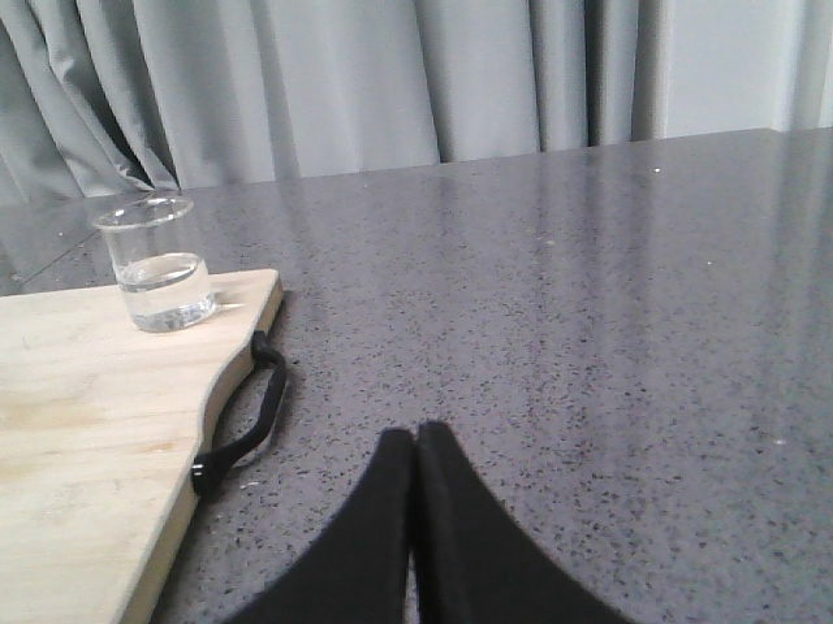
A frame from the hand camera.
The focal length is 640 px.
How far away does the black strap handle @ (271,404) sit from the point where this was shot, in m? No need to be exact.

roughly 0.28 meters

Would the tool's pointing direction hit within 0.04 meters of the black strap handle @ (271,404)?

no

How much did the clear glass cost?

I can't tell the glass's price from the photo.

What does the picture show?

A clear glass sits on a light wooden board with a black handle, on a dark speckled surface with pale curtains behind it.

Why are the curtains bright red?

They aren't red; they're pale grey.

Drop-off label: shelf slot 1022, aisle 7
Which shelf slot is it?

The label says shelf slot 1022.

